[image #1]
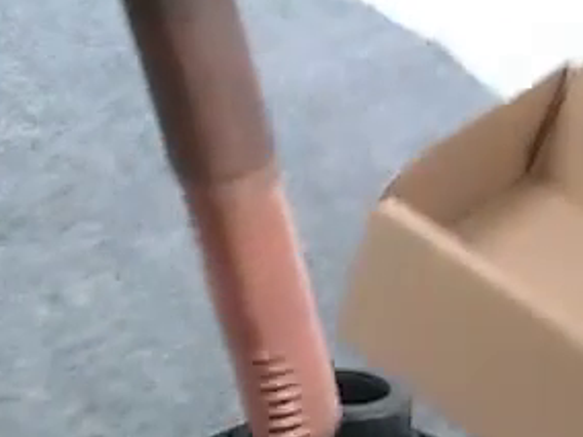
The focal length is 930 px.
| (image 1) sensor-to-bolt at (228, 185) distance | 0.11 meters |
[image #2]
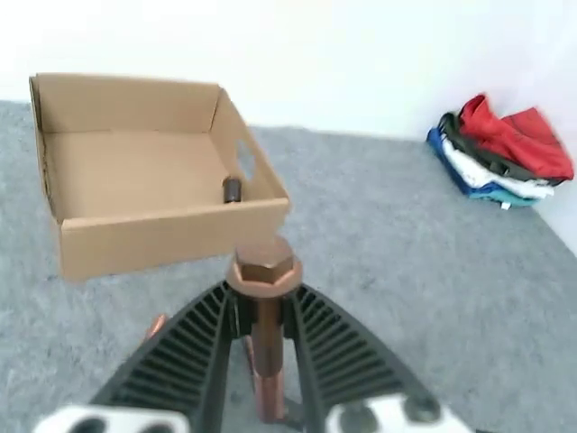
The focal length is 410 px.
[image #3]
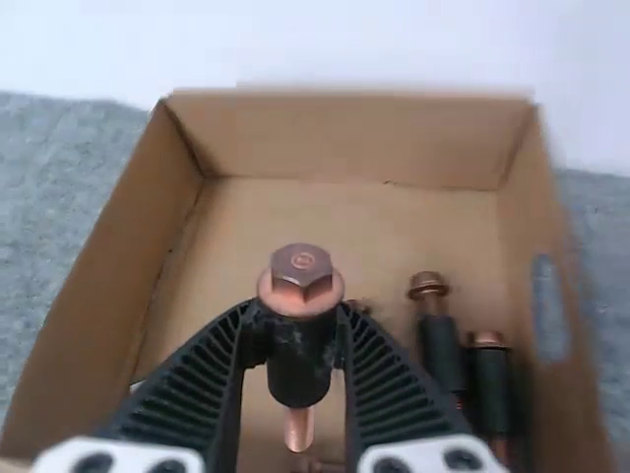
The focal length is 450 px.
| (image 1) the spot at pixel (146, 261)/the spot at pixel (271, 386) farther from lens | the spot at pixel (146, 261) |
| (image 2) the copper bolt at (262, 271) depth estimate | 0.11 meters |
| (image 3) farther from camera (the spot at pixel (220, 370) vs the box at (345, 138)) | the box at (345, 138) |
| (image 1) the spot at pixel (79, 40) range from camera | 0.47 meters |
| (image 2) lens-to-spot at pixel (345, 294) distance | 0.37 meters |
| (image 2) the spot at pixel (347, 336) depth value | 0.09 meters |
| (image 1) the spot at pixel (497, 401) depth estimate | 0.32 meters |
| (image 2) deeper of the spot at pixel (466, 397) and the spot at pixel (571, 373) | the spot at pixel (571, 373) |
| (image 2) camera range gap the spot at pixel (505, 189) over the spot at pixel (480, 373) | 0.23 meters |
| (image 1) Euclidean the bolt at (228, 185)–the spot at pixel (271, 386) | 0.03 meters |
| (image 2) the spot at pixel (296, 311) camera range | 0.11 meters |
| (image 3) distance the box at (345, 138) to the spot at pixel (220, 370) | 0.18 meters |
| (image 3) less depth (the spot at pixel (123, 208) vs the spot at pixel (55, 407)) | the spot at pixel (55, 407) |
